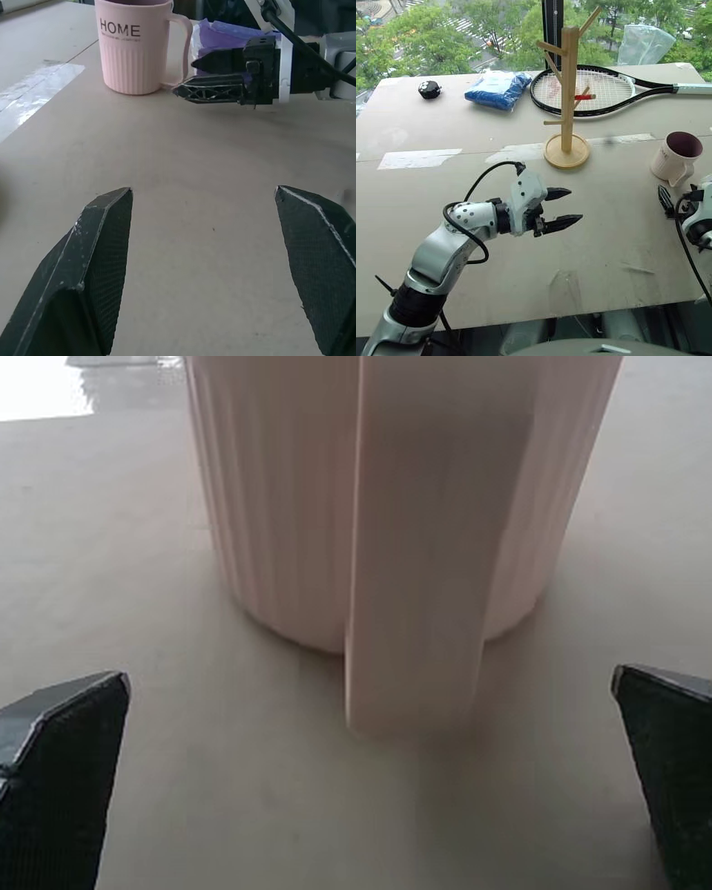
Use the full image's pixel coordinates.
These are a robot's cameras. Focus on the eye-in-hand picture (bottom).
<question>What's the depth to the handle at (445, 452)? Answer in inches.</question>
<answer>2.9 inches.</answer>
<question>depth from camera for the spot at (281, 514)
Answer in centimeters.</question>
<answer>11.3 centimeters.</answer>
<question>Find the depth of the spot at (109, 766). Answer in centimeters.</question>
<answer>8.9 centimeters.</answer>
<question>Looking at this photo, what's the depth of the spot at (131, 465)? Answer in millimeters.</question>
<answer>185 millimeters.</answer>
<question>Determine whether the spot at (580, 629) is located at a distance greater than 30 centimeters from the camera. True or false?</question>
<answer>False.</answer>
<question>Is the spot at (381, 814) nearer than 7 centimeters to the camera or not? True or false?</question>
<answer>False.</answer>
